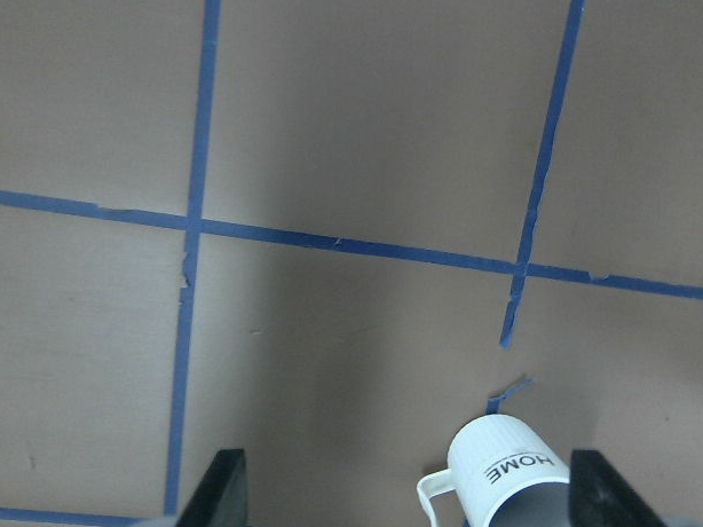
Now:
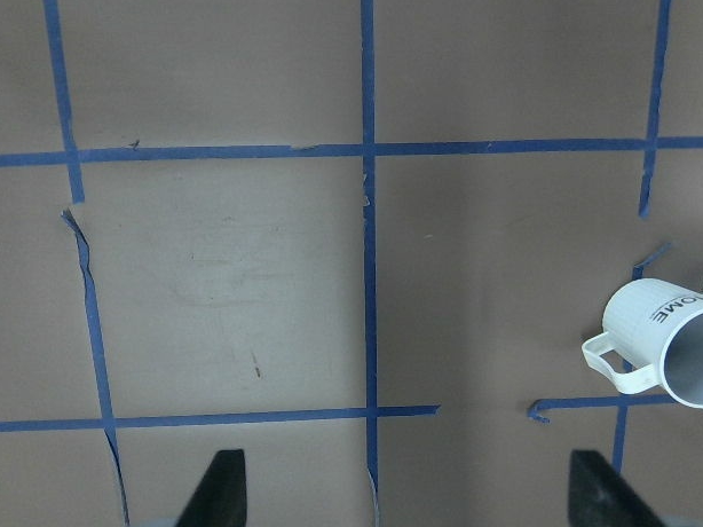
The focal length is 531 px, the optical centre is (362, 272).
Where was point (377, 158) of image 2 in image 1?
[202, 236]
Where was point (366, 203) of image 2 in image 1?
[185, 284]
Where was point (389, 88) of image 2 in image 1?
[226, 159]
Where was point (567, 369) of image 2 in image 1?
[401, 503]
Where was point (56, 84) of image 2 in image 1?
out of view
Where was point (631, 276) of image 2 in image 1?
[485, 409]
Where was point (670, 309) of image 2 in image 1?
[505, 469]
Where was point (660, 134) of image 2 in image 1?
[531, 261]
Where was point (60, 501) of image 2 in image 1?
out of view
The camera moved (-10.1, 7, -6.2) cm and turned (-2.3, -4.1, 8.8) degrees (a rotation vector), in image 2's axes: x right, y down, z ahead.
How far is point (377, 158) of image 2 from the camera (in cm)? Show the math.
Match in image 1: (202, 236)
Lens distortion: small
Corrected for the turn = (202, 236) rotated by (2.3, 4.1, -8.8) degrees = (237, 237)
Parallax in x = 237 - 377 = -140 px
Pixels from centre = 237 - 362 = -125 px
Depth = (focal length * move right - pixels from centre * move ahead) / parallax = (531 * (-10.1) - (-125) * (-6.2)) / (-140) = (-5363.1 - 775) / (-140) = -6138.1 / (-140) = 43.8 cm
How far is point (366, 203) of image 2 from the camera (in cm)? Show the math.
Match in image 1: (185, 284)
Lens distortion: small
Corrected for the turn = (185, 284) rotated by (2.3, 4.1, -8.8) degrees = (229, 286)
Parallax in x = 229 - 366 = -137 px
Pixels from centre = 229 - 362 = -133 px
Depth = (focal length * move right - pixels from centre * move ahead) / parallax = (531 * (-10.1) - (-133) * (-6.2)) / (-137) = (-5363.1 - 824.6) / (-137) = -6187.7 / (-137) = 45.2 cm
